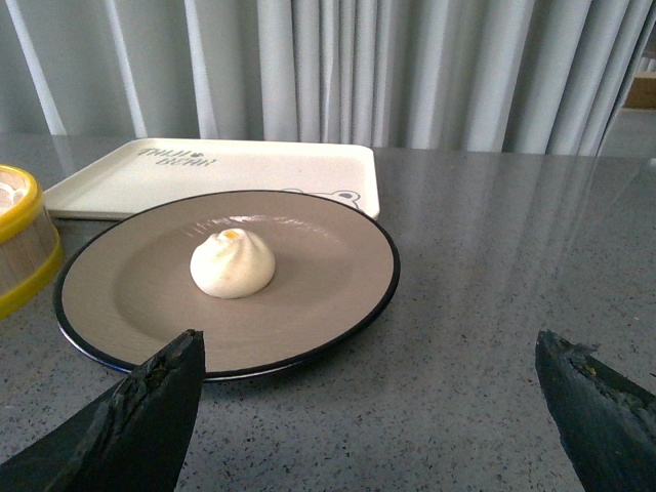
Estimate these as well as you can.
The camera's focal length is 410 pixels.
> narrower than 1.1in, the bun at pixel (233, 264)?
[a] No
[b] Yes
[a]
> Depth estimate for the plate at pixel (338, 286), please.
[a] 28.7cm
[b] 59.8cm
[a]
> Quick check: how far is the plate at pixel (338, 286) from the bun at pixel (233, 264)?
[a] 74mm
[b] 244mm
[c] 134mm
[a]
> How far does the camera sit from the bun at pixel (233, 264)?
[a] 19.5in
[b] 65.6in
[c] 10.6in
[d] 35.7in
[c]
